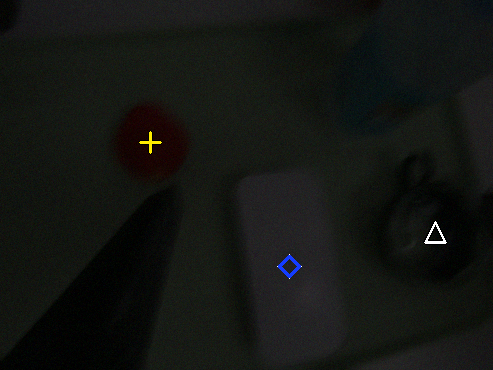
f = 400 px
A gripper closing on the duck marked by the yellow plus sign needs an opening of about 48 mm.
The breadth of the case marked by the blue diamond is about 61 mm.
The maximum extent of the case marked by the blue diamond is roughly 129 mm.
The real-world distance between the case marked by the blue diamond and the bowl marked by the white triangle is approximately 134 mm.
